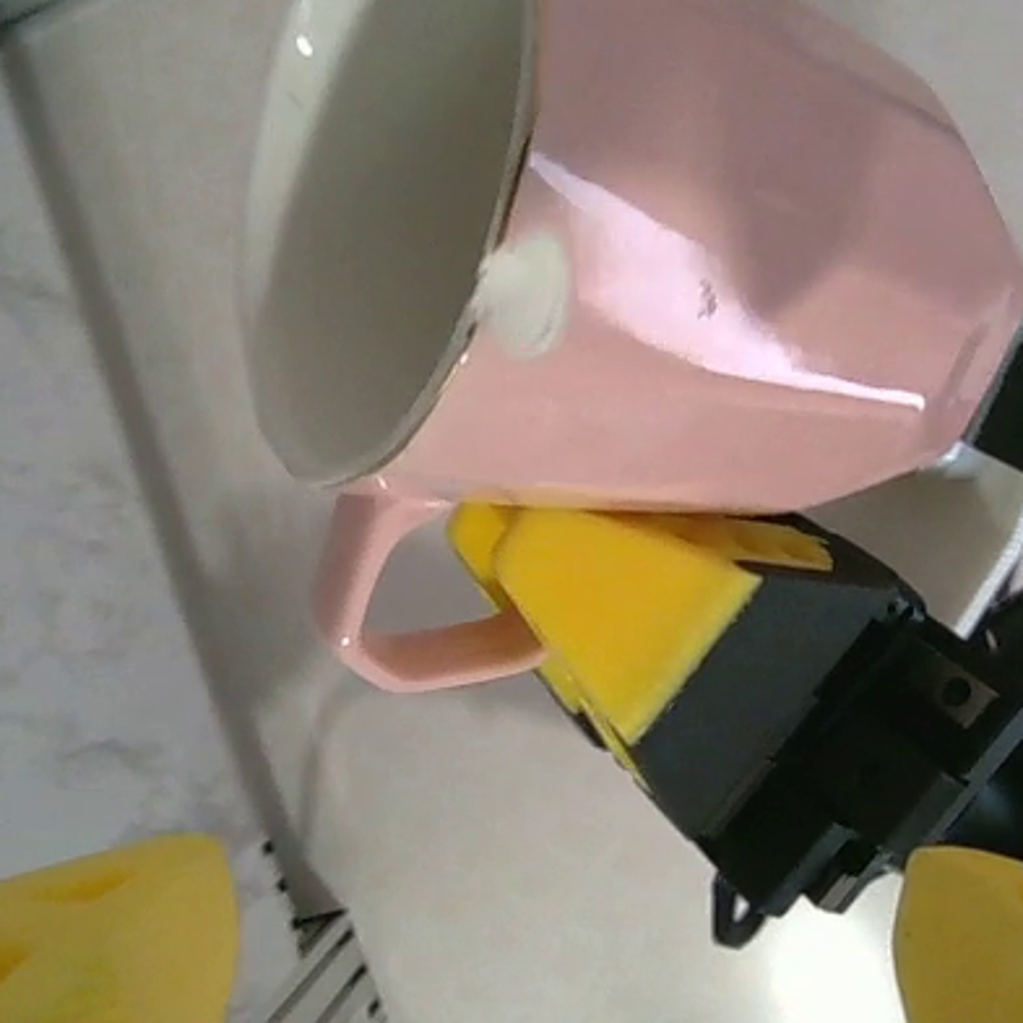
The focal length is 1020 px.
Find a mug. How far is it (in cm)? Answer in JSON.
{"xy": [610, 230], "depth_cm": 11.3}
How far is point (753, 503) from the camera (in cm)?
17.0
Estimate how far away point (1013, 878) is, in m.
0.083
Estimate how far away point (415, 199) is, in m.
0.153
